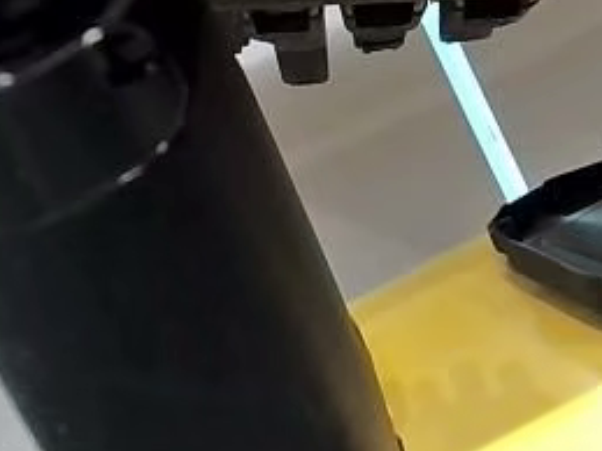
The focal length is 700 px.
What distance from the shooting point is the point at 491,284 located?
523 millimetres

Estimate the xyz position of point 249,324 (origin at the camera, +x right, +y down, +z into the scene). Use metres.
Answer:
(-0.005, 0.009, 0.065)

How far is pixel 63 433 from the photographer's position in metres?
0.07

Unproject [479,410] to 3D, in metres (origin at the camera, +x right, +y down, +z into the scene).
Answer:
(0.090, 0.092, 0.360)

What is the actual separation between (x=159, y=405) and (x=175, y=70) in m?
0.03

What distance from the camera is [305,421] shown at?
0.07 m

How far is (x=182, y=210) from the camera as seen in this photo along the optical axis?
5.9cm

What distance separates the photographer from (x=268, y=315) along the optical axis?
0.07 m

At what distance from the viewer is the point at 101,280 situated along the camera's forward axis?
5.8 cm

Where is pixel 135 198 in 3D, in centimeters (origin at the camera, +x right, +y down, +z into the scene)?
(-1.3, -0.2, 5.6)

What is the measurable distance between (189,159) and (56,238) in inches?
0.48

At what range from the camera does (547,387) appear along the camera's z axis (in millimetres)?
350

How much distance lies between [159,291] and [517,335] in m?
0.39

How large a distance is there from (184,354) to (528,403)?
315 millimetres

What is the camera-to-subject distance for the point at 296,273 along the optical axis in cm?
6.9

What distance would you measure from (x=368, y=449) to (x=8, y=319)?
42 millimetres

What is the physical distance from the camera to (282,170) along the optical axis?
0.07m
